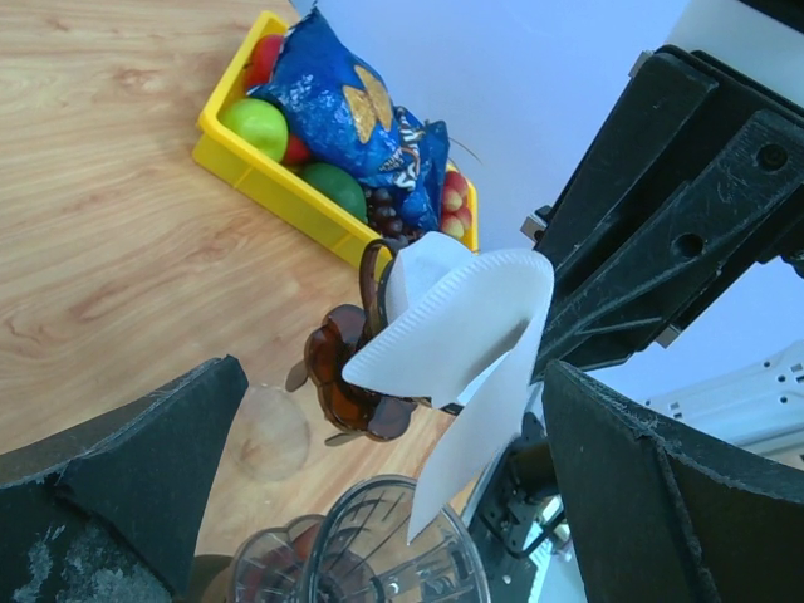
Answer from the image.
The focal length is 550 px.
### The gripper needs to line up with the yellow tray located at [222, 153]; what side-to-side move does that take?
left: 16.0 centimetres

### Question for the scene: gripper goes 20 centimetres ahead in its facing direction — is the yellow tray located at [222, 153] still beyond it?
yes

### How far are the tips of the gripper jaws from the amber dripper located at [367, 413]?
20.3 centimetres

